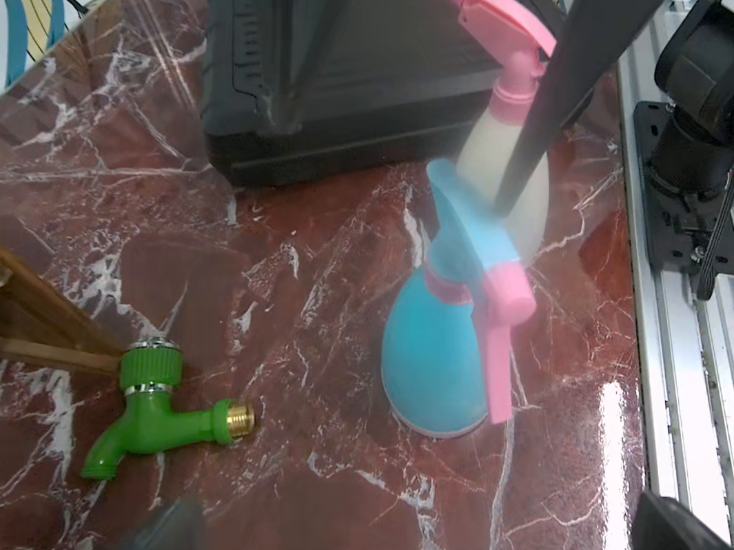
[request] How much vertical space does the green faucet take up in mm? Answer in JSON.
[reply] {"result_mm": 38}
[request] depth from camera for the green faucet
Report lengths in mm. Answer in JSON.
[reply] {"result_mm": 315}
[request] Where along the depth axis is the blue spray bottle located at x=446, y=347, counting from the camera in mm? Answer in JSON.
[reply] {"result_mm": 248}
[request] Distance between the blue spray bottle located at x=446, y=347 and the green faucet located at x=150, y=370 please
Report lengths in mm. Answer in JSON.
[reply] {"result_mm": 210}
